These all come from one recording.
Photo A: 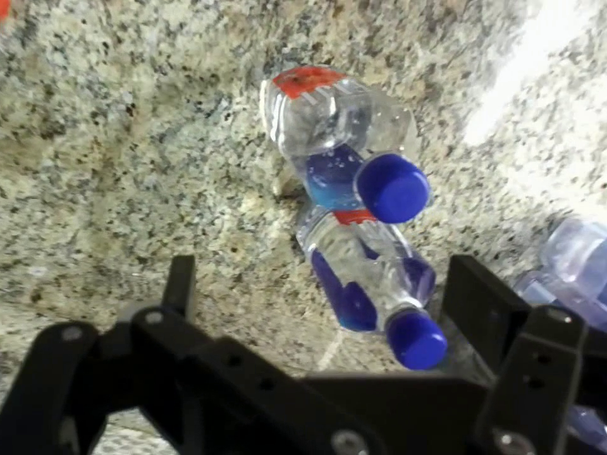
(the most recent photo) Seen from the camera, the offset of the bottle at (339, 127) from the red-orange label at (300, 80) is 1.8 centimeters to the right, 4.0 centimeters down and 3.9 centimeters back.
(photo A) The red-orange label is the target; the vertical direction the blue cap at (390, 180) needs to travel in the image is up.
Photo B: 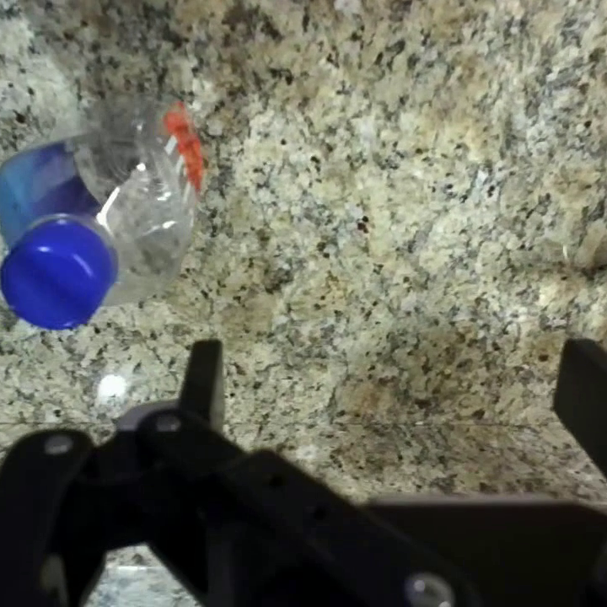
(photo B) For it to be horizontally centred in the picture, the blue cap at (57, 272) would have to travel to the right.
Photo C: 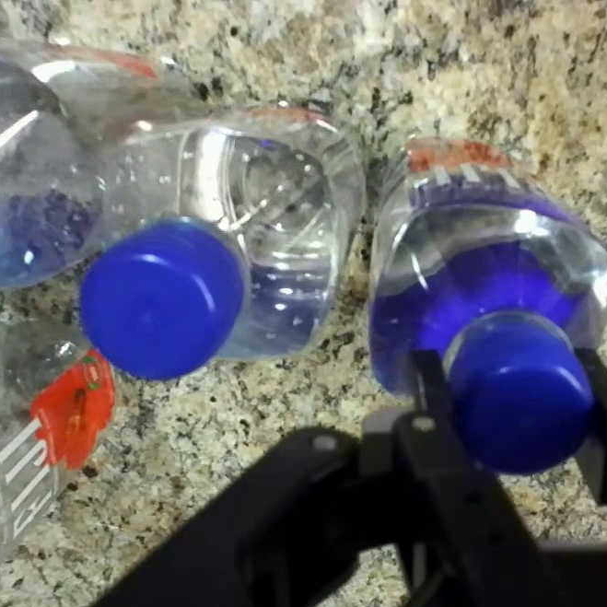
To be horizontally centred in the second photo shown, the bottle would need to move right.
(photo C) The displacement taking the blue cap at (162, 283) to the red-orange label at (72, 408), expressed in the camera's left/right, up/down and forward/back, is 9.0 centimeters to the left, 4.1 centimeters down and 15.7 centimeters forward.
